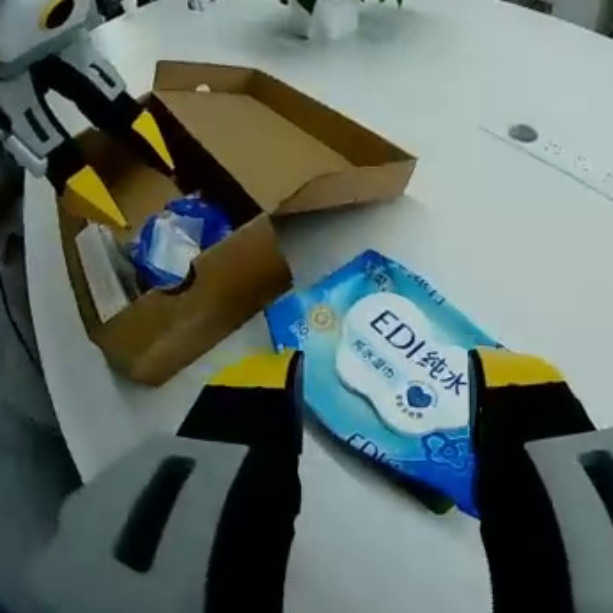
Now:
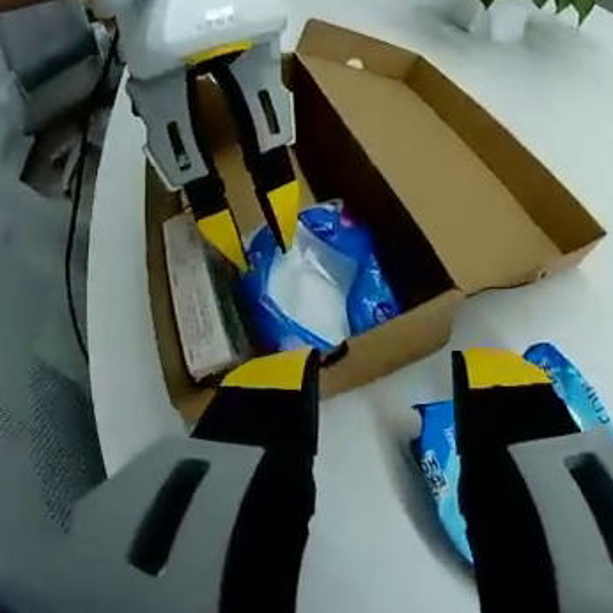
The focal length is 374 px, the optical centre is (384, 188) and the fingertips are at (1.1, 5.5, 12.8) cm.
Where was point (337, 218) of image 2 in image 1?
[196, 202]
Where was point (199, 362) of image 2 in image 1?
[107, 313]
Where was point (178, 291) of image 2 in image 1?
[91, 277]
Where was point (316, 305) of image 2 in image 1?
[184, 260]
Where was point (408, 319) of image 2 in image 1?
[235, 237]
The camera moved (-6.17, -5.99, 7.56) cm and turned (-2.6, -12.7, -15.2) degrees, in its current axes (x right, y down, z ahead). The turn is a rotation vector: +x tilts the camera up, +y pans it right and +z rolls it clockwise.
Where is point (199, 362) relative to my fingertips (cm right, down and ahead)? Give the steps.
Same point in image 1: (107, 313)
Lens distortion: too large to triangulate
Depth ≈ 16.7 cm
Right of the camera ≈ -9.9 cm
Down from the camera ≈ 9.4 cm
Offset = (right, down, depth) − fingertips = (-9.9, 9.4, 16.7) − (1.1, 5.5, 12.8) = (-11.0, 3.9, 3.9) cm
Would closing now pinch that exact spot? no
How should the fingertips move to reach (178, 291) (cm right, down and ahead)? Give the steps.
Same point in image 1: (91, 277)
Lens distortion: too large to triangulate
Depth ≈ 19.6 cm
Right of the camera ≈ -12.5 cm
Down from the camera ≈ 6.3 cm
Offset = (right, down, depth) − fingertips = (-12.5, 6.3, 19.6) − (1.1, 5.5, 12.8) = (-13.6, 0.8, 6.8) cm
Would closing now pinch that exact spot? no
